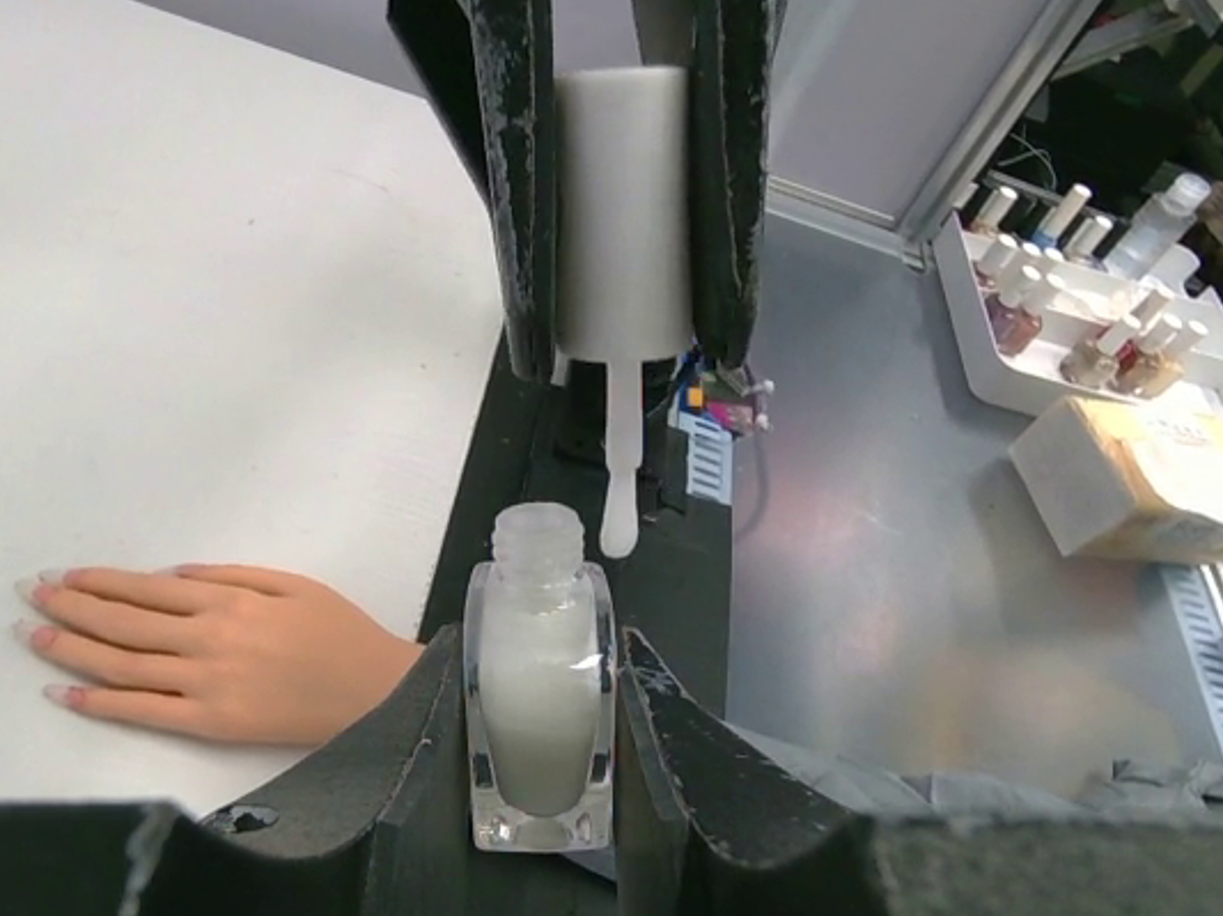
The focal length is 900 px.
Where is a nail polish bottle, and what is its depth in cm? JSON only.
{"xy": [540, 664], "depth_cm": 11.2}
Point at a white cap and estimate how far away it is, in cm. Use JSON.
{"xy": [1127, 327], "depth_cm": 69.6}
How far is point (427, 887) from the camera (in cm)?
8.5
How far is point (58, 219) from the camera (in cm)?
55.4
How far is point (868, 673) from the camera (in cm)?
51.8
